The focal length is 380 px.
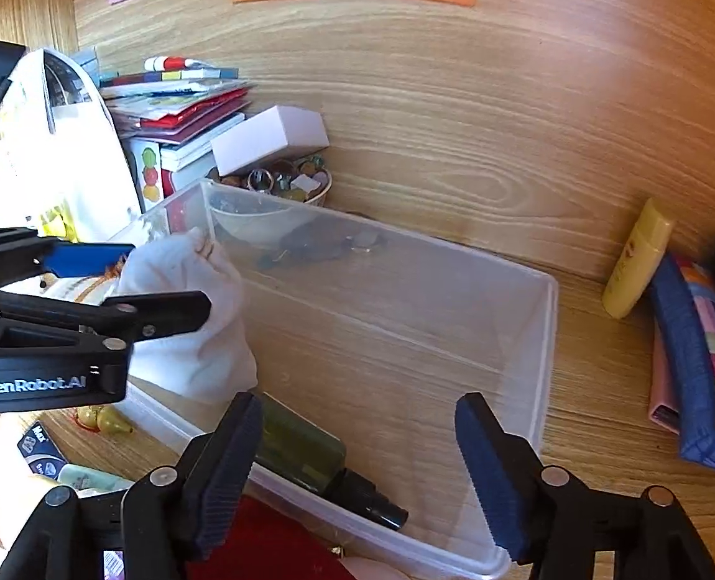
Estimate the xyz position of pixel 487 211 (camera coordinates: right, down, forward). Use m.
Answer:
(0.114, -0.070, 0.321)

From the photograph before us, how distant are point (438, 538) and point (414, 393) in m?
0.090

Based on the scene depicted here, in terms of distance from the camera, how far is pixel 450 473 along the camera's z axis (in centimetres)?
18.6

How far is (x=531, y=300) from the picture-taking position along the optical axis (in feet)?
0.684

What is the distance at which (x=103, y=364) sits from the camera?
3.43 inches

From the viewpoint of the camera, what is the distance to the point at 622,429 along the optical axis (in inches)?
7.84

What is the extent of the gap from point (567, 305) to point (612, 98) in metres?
0.177

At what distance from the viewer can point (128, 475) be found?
0.171m

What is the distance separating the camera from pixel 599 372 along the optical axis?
0.236 meters

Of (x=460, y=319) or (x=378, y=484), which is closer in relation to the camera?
(x=378, y=484)

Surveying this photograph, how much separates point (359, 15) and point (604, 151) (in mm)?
223

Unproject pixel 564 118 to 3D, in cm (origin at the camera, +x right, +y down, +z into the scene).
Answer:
(16.0, -13.5, 24.6)

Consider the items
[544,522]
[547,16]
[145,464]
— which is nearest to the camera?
[544,522]

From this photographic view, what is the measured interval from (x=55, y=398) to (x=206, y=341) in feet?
0.342

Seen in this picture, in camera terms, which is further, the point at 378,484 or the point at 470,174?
the point at 470,174

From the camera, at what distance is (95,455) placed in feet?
0.580

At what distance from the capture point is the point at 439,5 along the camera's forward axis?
0.735 ft

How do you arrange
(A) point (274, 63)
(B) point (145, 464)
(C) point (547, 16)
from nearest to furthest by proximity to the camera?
1. (B) point (145, 464)
2. (C) point (547, 16)
3. (A) point (274, 63)

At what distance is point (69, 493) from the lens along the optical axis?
6.0 cm

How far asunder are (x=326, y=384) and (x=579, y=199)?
0.253 metres

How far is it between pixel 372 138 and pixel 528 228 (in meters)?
0.159

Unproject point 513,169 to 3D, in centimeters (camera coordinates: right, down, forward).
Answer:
(12.9, -10.1, 29.0)

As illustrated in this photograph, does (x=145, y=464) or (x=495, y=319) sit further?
(x=495, y=319)
